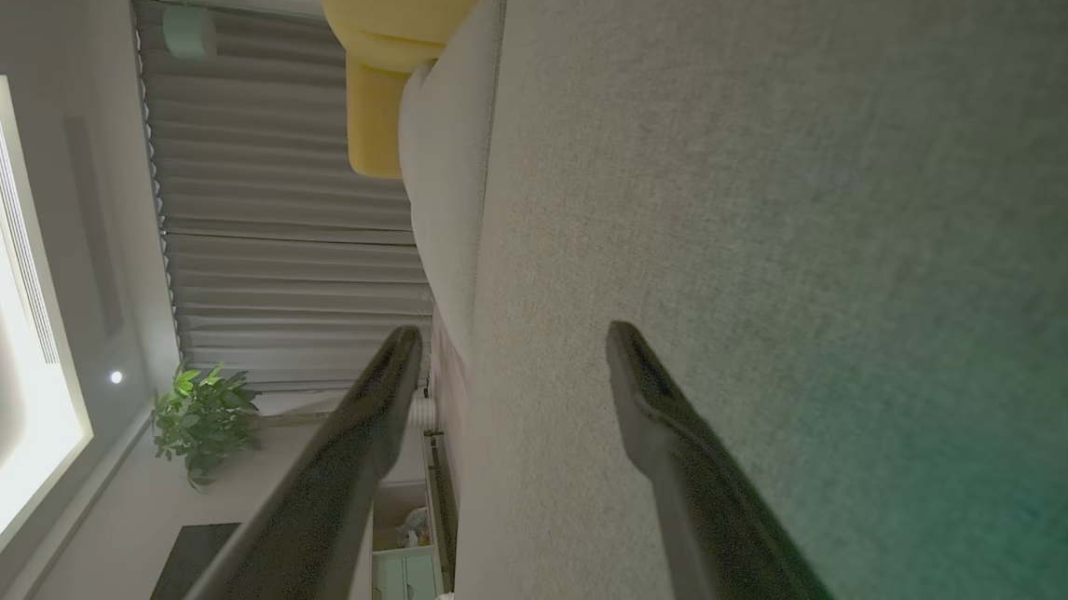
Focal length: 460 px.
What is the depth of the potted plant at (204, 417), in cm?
303.3
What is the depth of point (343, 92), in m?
3.220
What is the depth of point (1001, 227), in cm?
6.8
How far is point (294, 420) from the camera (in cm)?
330.7
